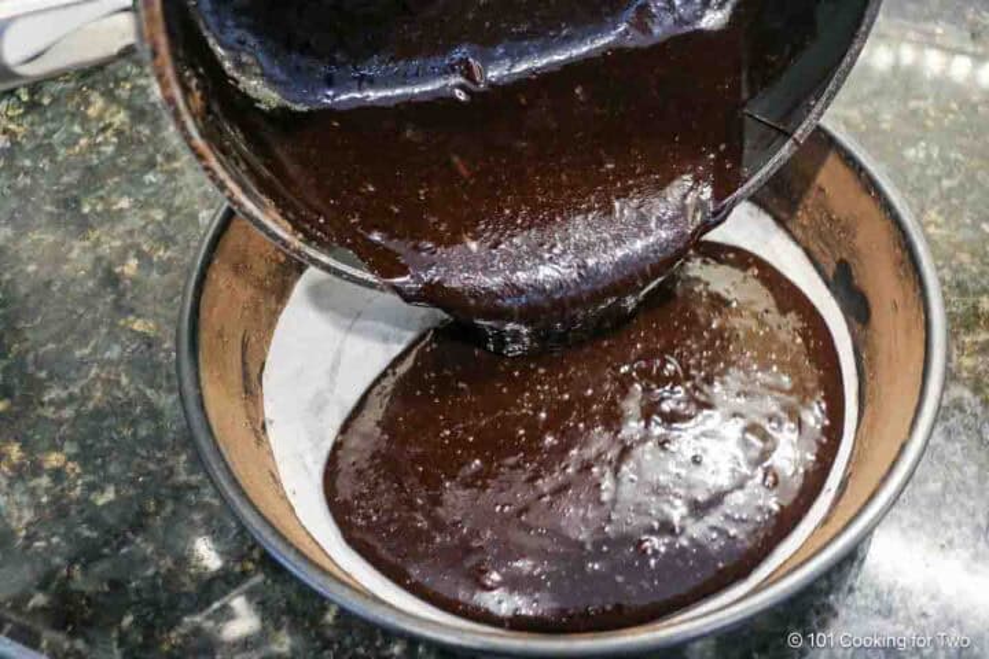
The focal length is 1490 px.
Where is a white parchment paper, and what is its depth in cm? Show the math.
Position in the image: (382, 327)
Edges: (267, 405), (852, 364)
Size in the image = sqrt((852 - 267)^2 + (405 - 364)^2) = 586 px
True size: about 22.0 cm
Depth = focal length * true size / size in the image = 1490 * 22.0 / 586 = 55.9 cm
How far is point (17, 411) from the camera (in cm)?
53.9
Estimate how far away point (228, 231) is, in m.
0.518
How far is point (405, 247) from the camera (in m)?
0.480
